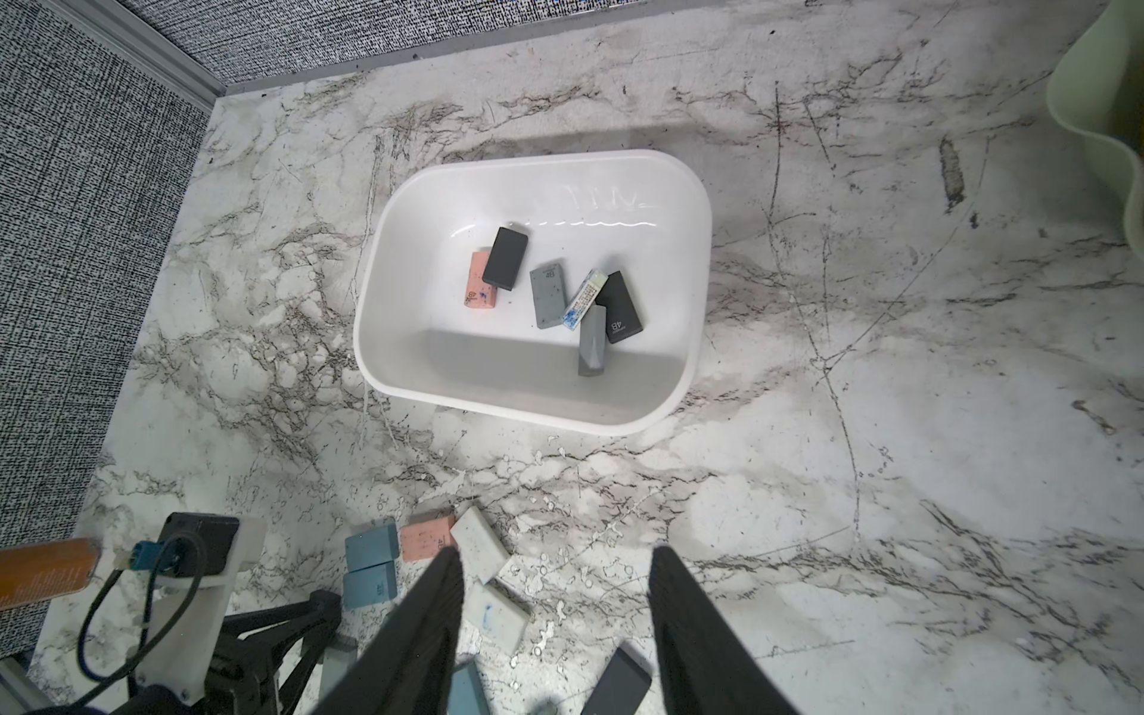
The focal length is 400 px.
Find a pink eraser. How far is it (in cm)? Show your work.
Pixel: (478, 294)
Edges: (479, 308), (484, 251)
Apparent size = √((484 - 479)² + (308 - 251)²) = 57 px
Actual size ≈ 4.6 cm
Distance = focal length · actual size / apparent size = 400 · 4.6 / 57 = 32.3 cm
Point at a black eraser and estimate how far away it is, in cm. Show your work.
Pixel: (510, 244)
Edges: (496, 287), (515, 231)
Apparent size = √((515 - 496)² + (287 - 231)²) = 59 px
Actual size ≈ 4.5 cm
Distance = focal length · actual size / apparent size = 400 · 4.5 / 59 = 30.5 cm
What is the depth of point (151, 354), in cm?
50.3
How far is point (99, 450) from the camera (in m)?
0.509
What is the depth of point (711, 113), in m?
0.309
